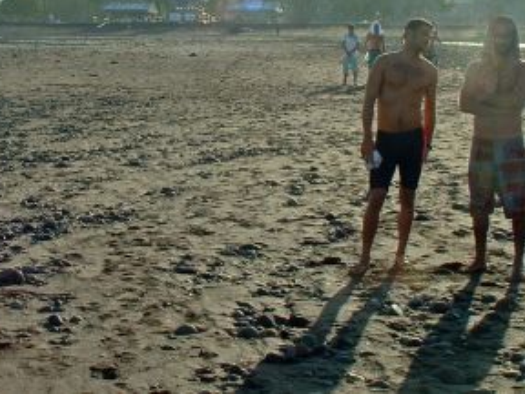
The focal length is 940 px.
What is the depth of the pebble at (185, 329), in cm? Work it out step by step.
Endpoints: (173, 330), (199, 330)
Real size ≈ 15.3 cm
Size in pixels = 199 − 173 = 26 px
Distance = focal length × real size / size in pixels = 940 × 15.3 / 26 = 553.2 cm
